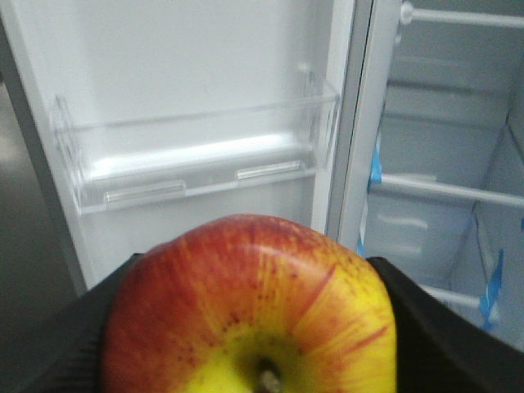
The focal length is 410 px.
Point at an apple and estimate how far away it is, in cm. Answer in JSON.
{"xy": [251, 303], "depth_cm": 8.2}
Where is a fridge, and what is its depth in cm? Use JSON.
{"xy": [359, 120], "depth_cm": 54.4}
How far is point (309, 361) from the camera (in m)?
0.083
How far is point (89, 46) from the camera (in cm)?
39.4
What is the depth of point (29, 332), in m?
0.081
